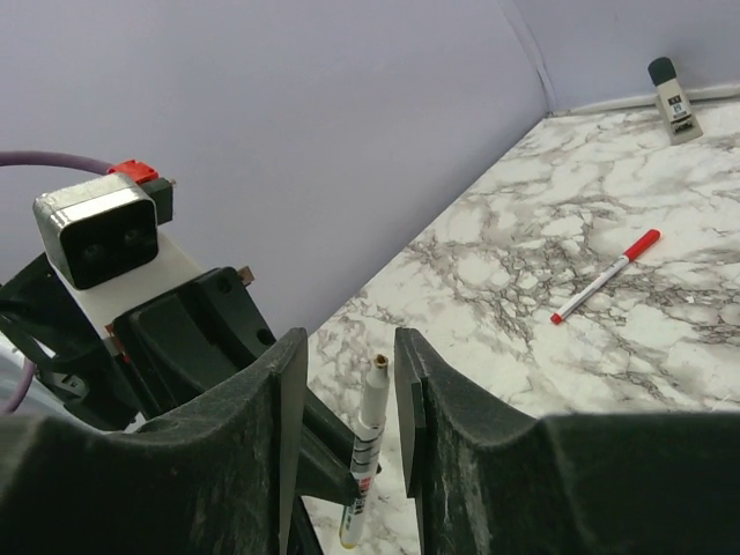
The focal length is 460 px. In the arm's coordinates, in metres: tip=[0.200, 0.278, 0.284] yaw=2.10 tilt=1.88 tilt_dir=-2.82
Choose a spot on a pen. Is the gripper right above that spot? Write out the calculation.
Pen: pixel (653, 234)
Going straight down, the gripper lands: below the image
Error right in the image ≈ 0.199 m
Error up in the image ≈ 0.300 m
Image right, in the arm's axes = (cos(yaw), sin(yaw)) = (cos(2.10), sin(2.10)) = (-0.505, 0.863)
Image up, in the arm's axes = (-sin(yaw), cos(yaw)) = (-0.863, -0.505)
Move = error right × image right + error up × image up = 0.199 × (-0.505, 0.863) + 0.300 × (-0.863, -0.505) = (-0.359, 0.020) m
New position = tip + move = (0.200, 0.278) + (-0.359, 0.020) = (-0.159, 0.298) m
Distance to move = √((-0.359)² + 0.020²) = 0.360 m
Lined up (within 0.02 m)? 0.360 ≥ 0.02, so no
